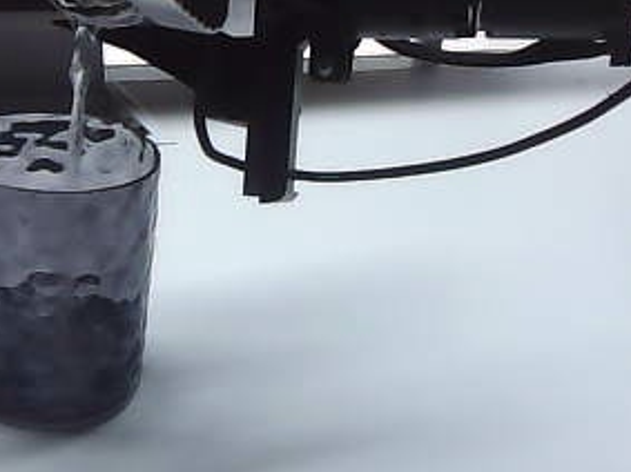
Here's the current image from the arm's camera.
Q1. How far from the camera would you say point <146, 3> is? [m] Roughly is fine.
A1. 0.29 m.

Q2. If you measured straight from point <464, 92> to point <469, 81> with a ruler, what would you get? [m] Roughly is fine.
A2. 0.03 m.

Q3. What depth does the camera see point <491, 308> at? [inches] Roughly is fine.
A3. 20 in.

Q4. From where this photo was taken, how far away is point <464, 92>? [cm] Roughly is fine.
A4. 83 cm.

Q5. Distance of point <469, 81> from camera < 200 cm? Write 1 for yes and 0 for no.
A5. 1

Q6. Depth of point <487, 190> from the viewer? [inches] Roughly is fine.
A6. 26 in.

